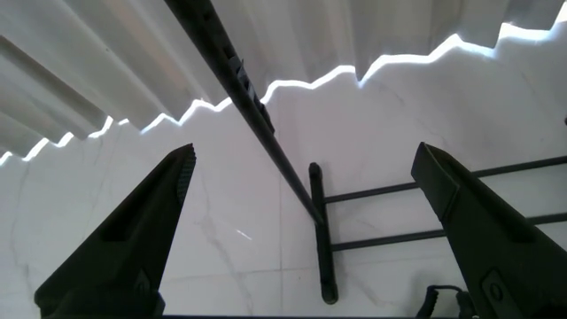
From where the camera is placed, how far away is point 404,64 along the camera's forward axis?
3.426 ft

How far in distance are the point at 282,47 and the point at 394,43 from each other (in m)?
0.41

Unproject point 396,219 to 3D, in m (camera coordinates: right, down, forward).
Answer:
(0.317, 0.160, 0.787)

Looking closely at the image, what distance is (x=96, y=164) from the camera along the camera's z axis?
4.080 feet

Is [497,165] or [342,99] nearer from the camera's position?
[497,165]

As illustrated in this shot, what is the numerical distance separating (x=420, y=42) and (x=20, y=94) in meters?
1.59

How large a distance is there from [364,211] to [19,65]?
4.406 feet

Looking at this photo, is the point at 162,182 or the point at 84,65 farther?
the point at 84,65

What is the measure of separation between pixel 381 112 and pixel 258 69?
1.591 ft

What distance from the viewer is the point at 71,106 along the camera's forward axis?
1.23 meters

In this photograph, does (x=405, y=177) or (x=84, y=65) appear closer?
(x=405, y=177)

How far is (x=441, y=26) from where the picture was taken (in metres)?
0.98

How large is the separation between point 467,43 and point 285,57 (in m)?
0.65

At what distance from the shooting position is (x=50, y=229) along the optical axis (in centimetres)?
114.2

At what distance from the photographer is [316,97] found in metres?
1.08

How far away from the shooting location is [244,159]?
1.03 m

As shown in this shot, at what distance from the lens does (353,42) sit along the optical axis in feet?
3.30

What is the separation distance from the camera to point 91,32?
95.5 centimetres

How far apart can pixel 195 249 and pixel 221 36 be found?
75.7cm

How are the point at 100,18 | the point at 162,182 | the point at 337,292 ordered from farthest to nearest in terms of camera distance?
1. the point at 100,18
2. the point at 337,292
3. the point at 162,182

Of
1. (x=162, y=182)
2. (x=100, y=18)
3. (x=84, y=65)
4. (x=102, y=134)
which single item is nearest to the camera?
(x=162, y=182)

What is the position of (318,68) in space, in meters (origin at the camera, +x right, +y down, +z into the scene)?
(0.143, -0.359, 1.107)

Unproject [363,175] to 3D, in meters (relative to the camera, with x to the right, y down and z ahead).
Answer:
(0.254, 0.043, 0.883)
